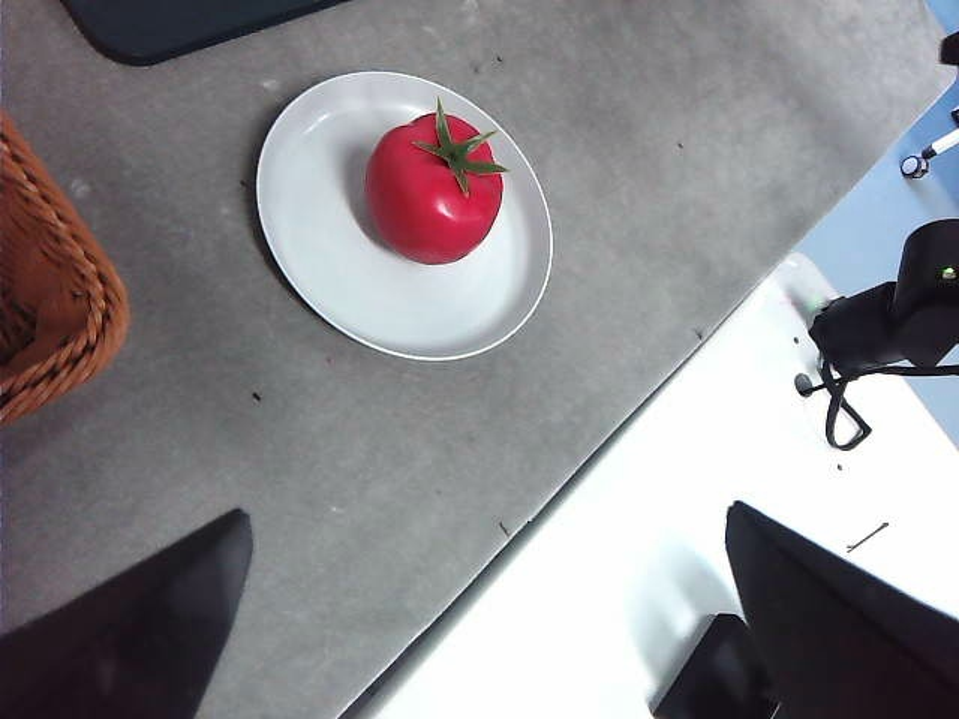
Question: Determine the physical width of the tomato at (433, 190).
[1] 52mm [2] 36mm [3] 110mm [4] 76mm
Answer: 4

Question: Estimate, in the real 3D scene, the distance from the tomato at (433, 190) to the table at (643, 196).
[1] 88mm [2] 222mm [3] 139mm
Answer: 2

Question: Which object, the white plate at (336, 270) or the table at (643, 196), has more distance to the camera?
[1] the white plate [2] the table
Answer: 2

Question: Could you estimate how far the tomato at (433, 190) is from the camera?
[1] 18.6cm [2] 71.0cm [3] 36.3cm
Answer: 3

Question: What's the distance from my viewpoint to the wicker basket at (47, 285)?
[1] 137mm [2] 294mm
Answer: 2

